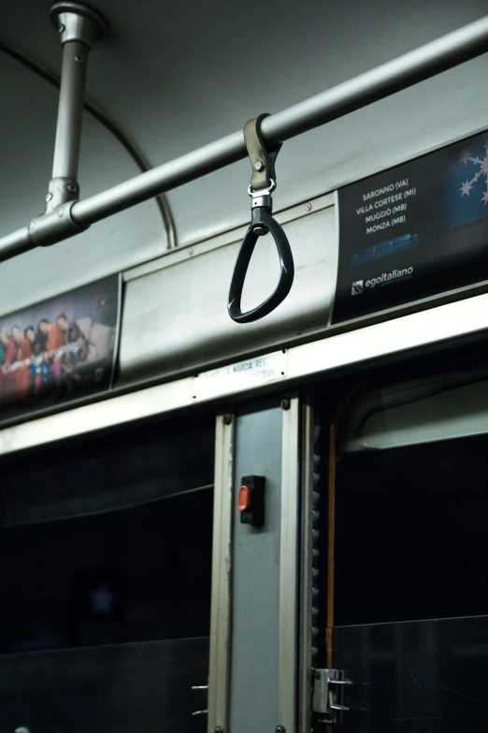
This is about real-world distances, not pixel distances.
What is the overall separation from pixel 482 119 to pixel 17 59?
4.95ft

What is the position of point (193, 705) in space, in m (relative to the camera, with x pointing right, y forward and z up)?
(-0.15, 2.65, -1.01)

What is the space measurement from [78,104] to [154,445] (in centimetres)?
114

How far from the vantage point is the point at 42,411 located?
129 inches

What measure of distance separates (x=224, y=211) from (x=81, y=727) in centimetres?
178

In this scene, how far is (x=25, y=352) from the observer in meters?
3.51

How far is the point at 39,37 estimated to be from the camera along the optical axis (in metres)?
2.79

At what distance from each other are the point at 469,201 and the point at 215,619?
4.55ft

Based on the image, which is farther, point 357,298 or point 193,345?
point 193,345

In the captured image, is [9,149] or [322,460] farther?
[9,149]

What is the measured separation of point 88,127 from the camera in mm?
3143

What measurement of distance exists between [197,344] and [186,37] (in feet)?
3.12

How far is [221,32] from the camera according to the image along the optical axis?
266 centimetres

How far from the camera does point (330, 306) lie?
8.32 feet

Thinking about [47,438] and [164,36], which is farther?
[47,438]

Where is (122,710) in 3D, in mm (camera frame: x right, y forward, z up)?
(-386, 2807, -1086)

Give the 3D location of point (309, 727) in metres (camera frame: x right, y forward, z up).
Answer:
(0.17, 2.33, -0.95)

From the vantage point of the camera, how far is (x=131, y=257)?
3.33 metres

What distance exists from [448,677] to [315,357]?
911 millimetres

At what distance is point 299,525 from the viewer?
2506 mm

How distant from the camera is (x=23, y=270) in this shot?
370cm
